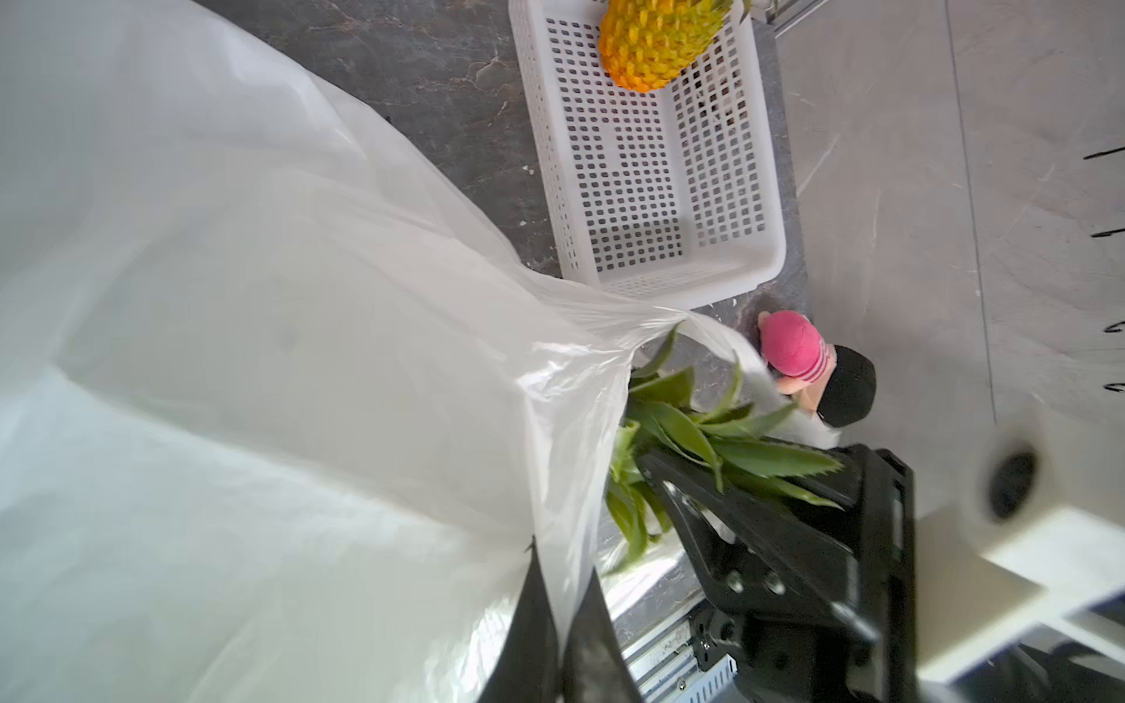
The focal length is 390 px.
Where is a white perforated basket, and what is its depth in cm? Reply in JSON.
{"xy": [658, 164], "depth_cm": 48.1}
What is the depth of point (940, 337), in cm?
56.1
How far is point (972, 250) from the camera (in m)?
0.518
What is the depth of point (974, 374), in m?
0.536
